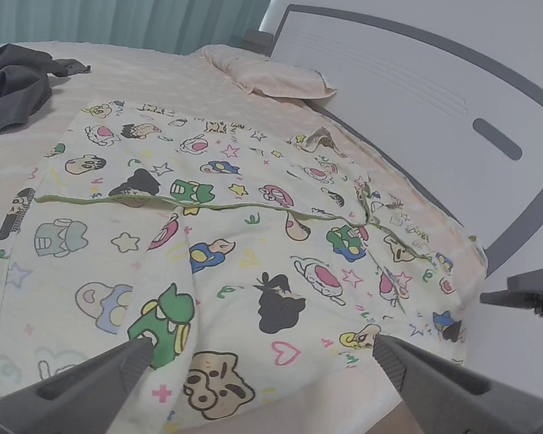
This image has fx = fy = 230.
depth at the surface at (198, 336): 13.9 cm
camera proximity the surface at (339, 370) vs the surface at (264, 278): the surface at (339, 370)
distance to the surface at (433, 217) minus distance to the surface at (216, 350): 41.3 cm
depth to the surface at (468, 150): 51.6 cm
